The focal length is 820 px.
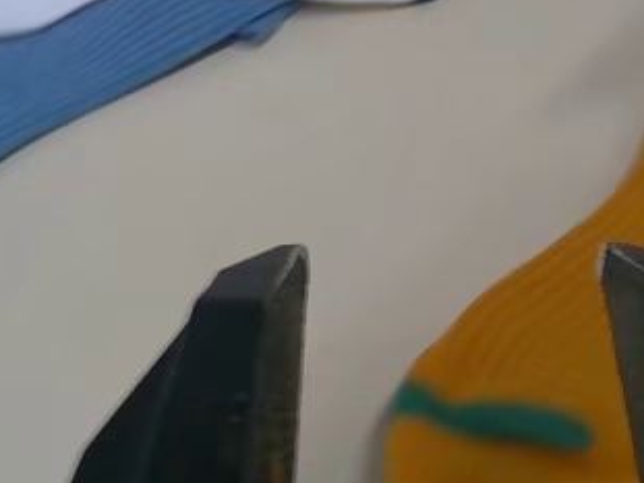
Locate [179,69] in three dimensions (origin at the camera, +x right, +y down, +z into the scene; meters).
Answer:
(-0.045, -0.054, 0.258)

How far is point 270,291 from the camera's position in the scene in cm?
8.0

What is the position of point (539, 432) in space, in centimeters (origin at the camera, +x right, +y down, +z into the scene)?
(4.1, 3.6, 15.6)

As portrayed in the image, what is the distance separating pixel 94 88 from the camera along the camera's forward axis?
244 millimetres

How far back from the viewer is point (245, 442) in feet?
0.209

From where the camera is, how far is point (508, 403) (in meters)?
0.163

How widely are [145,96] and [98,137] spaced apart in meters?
0.022

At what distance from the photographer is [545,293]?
190mm

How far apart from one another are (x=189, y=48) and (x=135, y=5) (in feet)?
0.077

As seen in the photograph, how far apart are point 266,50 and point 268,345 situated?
0.673 ft

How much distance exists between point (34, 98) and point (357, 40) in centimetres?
10.3

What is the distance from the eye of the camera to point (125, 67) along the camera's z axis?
0.816ft

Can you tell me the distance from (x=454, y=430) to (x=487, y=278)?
0.180ft

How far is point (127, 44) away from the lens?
252mm

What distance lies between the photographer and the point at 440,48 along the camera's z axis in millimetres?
270

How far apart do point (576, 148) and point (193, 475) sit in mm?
201

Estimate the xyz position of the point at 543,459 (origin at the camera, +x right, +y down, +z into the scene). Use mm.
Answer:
(41, 40, 151)

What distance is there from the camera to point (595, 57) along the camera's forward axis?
27.0 centimetres
